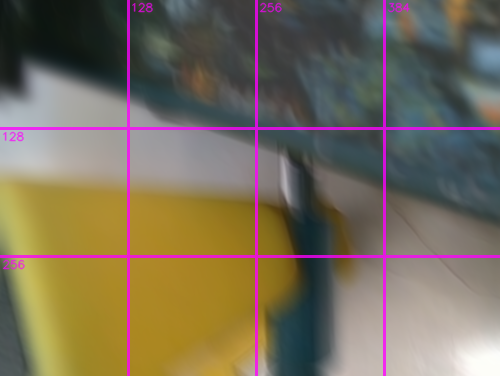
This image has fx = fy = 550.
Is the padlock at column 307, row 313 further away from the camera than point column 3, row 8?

nope

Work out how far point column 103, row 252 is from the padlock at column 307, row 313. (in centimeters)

3.0

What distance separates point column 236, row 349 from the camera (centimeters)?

10.4

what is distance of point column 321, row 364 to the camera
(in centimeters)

8.0

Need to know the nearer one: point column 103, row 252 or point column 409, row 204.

point column 103, row 252

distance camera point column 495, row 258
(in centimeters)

11.3

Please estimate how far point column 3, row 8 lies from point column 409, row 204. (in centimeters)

11.1

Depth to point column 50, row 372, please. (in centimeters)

6.4

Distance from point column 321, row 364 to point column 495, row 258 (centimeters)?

5.5

